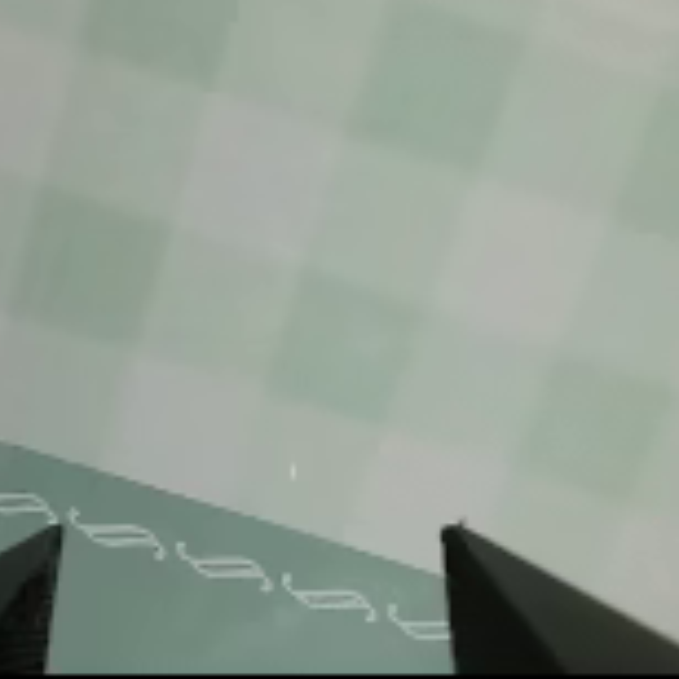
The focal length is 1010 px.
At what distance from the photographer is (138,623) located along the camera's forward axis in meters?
0.33

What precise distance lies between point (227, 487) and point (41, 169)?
0.11 meters

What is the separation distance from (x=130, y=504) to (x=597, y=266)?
163mm

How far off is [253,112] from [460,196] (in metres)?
0.07

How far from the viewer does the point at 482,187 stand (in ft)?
0.99

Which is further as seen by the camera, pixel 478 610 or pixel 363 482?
pixel 363 482

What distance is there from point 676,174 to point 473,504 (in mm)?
117

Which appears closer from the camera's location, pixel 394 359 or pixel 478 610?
pixel 478 610

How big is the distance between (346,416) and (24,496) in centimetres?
10.6

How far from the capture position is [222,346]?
0.31 m

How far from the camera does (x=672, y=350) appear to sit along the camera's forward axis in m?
0.32

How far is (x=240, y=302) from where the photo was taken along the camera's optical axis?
12.05 inches

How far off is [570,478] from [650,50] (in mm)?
130

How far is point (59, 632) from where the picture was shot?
328 millimetres

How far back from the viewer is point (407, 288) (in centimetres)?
30.9

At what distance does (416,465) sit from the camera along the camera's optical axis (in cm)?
32.3

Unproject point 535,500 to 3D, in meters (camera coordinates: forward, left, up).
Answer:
(0.329, -0.062, -0.051)

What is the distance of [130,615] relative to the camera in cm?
32.9

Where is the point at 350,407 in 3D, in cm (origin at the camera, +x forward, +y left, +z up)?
(31.7, -0.3, -2.1)

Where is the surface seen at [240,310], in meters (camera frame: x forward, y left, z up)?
(0.307, 0.030, 0.009)

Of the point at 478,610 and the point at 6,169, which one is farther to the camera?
the point at 6,169
